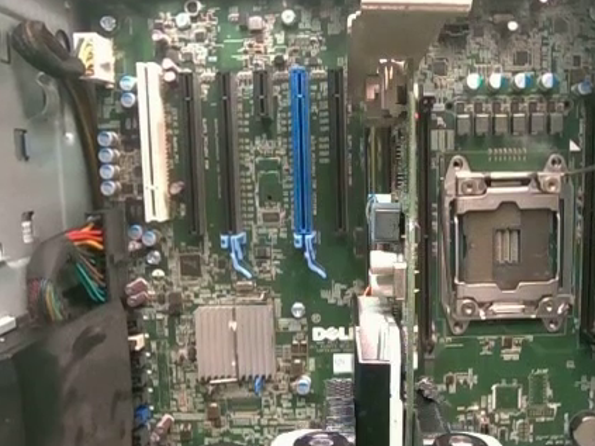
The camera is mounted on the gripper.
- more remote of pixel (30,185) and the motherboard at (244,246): The motherboard at (244,246)
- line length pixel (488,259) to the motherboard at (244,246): 5.5 inches
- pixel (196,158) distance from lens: 12.6 inches
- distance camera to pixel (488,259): 12.1 inches
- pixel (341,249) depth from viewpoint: 12.5 inches
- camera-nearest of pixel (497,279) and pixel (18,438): Pixel (18,438)
